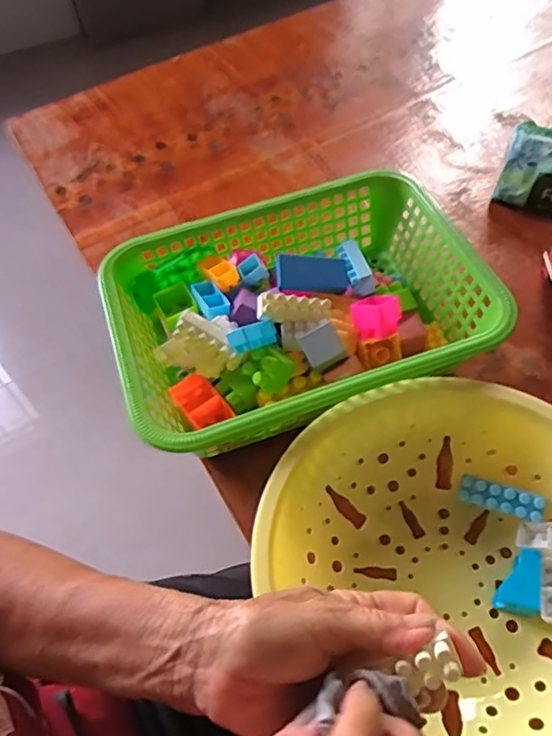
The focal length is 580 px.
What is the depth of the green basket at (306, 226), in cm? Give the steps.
Opposite edges: (122, 393), (503, 282)
Physical span: about 34.3 cm
Apparent span = sqrt((503 - 122)^2 + (393 - 282)^2) = 397 px
Depth = focal length * physical span / apparent span = 580 * 34.3 / 397 = 50.1 cm
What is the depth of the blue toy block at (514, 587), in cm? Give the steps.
Opposite edges: (522, 548), (522, 617)
Physical span: about 4.6 cm
Apparent span = 617 - 548 = 69 px
Depth = focal length * physical span / apparent span = 580 * 4.6 / 69 = 38.7 cm
